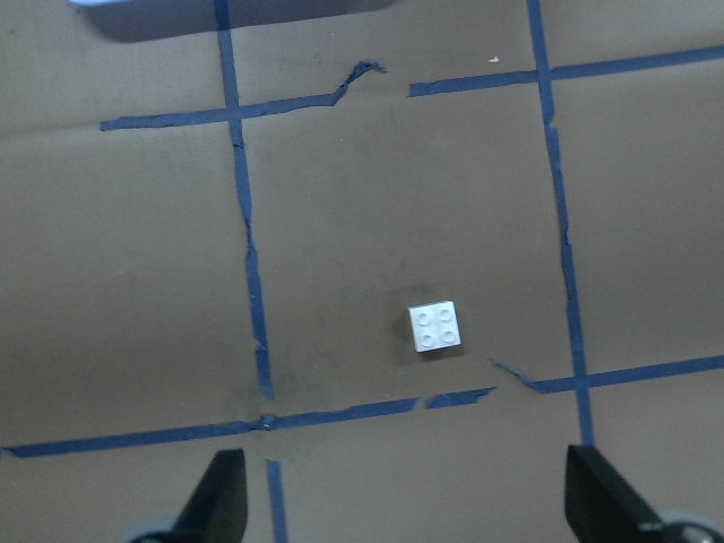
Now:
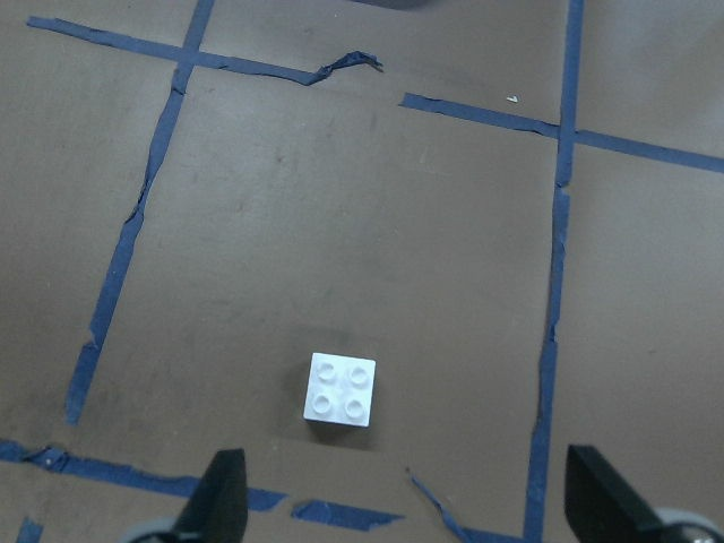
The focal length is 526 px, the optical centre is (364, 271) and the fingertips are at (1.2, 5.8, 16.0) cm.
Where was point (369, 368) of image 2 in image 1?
[450, 307]
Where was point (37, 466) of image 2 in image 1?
[260, 430]
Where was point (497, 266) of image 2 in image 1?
[515, 202]
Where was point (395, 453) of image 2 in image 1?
[479, 351]
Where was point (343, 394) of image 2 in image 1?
[438, 329]
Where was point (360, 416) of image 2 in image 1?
[453, 340]
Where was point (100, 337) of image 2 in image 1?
[263, 342]
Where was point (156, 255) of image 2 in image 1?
[276, 275]
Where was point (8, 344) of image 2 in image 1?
[207, 366]
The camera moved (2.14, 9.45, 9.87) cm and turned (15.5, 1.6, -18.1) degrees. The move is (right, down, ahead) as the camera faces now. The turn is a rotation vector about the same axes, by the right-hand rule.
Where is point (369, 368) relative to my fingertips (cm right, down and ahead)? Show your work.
Same point in image 1: (450, 307)
Lens distortion: small
With the camera's turn undone = (450, 307) rotated by (-15.5, -1.6, 18.1) degrees = (400, 478)
Parallax in y = 478 - 368 = 110 px
Pixels from centre = 478 - 271 = 207 px
Depth = (focal length * move down - pixels from centre * move ahead) / parallax = (526 * 9.45 - 207 * 9.87) / 110 = (4970.7 - 2043.09) / 110 = 2927.61 / 110 = 26.6 cm
Right of the camera = (x - centre x) * depth / focal length = (369 - 364) * 26.6 / 526 = 0.3 cm
Down from the camera = (y - centre y) * depth / focal length = (368 - 271) * 26.6 / 526 = 4.9 cm
Offset = (right, down, depth) - fingertips = (0.3, 4.9, 26.6) - (1.2, 5.8, 16.0) = (-0.9, -0.9, 10.6) cm
Between the fingers? no
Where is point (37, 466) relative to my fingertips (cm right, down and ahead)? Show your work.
Same point in image 1: (260, 430)
Lens distortion: small
With the camera's turn undone = (260, 430) rotated by (-15.5, -1.6, 18.1) degrees = (157, 552)
Parallax in x = 157 - 37 = 120 px
Pixels from centre = 157 - 364 = -207 px
Depth = (focal length * move right - pixels from centre * move ahead) / parallax = (526 * 2.14 - (-207) * 9.87) / 120 = (1125.64 - (-2043.09)) / 120 = 3168.73 / 120 = 26.4 cm
Right of the camera = (x - centre x) * depth / focal length = (37 - 364) * 26.4 / 526 = -16.4 cm
Down from the camera = (y - centre y) * depth / focal length = (466 - 271) * 26.4 / 526 = 9.8 cm
Offset = (right, down, depth) - fingertips = (-16.4, 9.8, 26.4) - (1.2, 5.8, 16.0) = (-17.6, 4.0, 10.4) cm
Between the fingers? no
